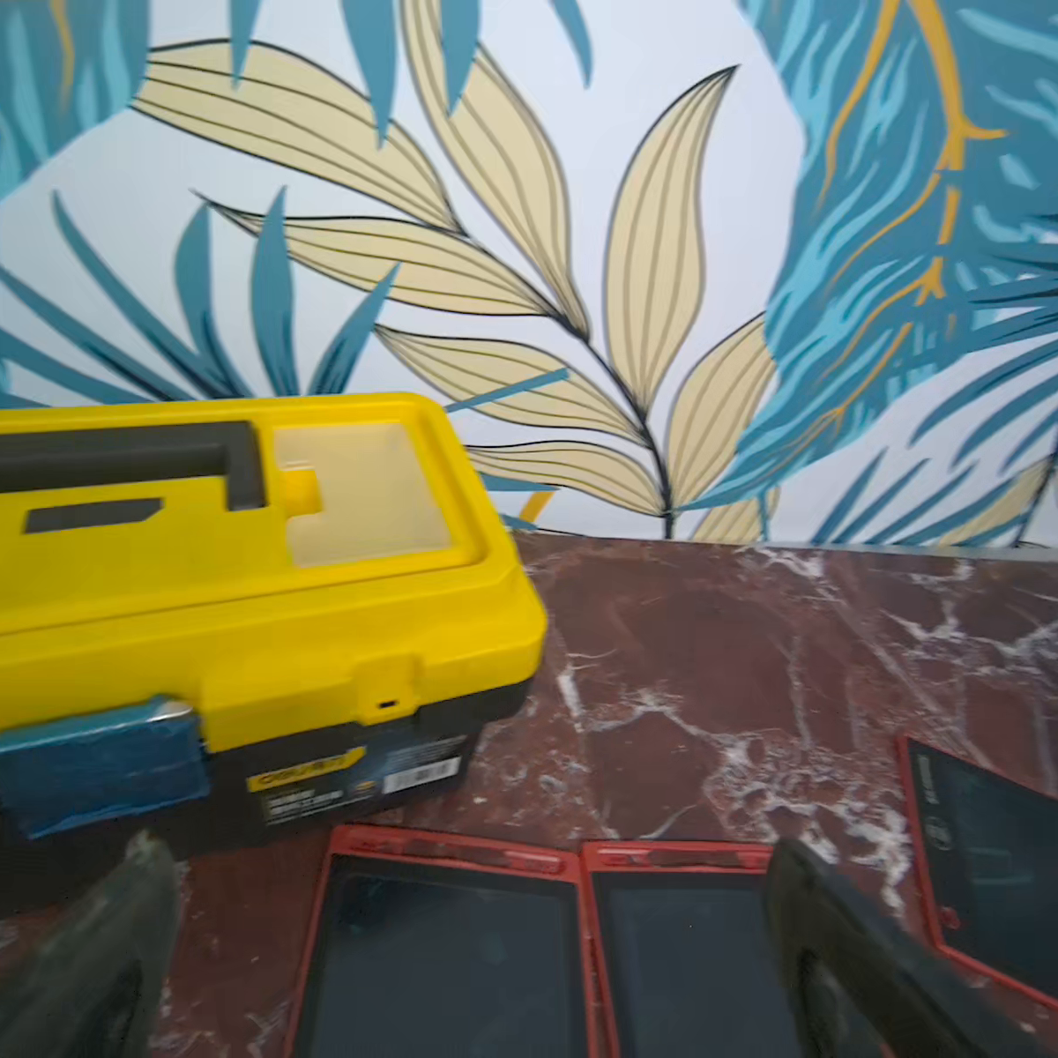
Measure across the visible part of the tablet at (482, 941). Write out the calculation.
Actual size ≈ 14.1 cm
Edge pixels: (309, 941), (583, 941)
Apparent size = 583 − 309 = 274 px
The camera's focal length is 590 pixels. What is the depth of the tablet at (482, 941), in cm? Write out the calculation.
Distance = focal length × actual size / apparent size = 590 × 14.1 / 274 = 30.4 cm
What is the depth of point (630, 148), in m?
0.383
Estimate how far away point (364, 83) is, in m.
0.343
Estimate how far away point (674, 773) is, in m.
0.394
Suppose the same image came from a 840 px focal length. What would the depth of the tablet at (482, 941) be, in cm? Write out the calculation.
Distance = focal length × actual size / apparent size = 840 × 14.1 / 274 = 43.2 cm
